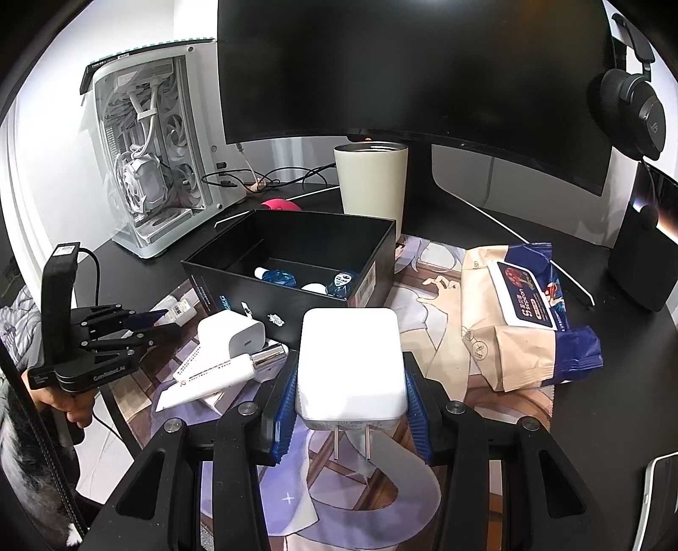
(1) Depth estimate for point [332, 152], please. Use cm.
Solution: About 55.8cm.
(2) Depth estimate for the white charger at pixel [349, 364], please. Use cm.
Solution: About 10.5cm.
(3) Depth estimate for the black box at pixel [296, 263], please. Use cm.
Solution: About 31.3cm.
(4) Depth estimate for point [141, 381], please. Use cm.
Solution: About 18.9cm.
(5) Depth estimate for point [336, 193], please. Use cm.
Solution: About 48.0cm.
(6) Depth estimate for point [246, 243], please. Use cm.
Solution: About 28.3cm.
